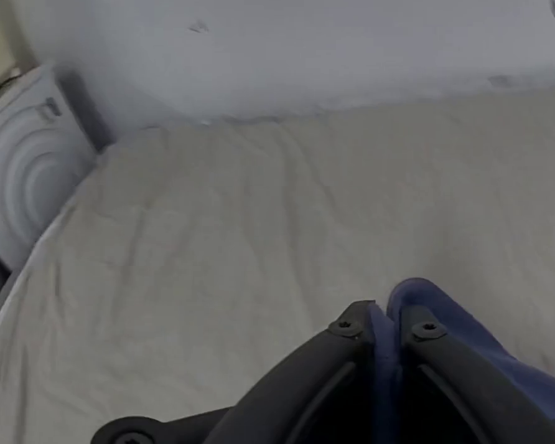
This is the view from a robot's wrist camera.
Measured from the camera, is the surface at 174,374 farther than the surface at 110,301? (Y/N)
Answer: N.
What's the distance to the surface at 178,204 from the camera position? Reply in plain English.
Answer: Around 79.2cm.
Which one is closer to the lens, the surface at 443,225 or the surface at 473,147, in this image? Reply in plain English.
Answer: Closer: the surface at 443,225
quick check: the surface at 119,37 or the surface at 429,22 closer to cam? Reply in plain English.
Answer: Going with the surface at 429,22.
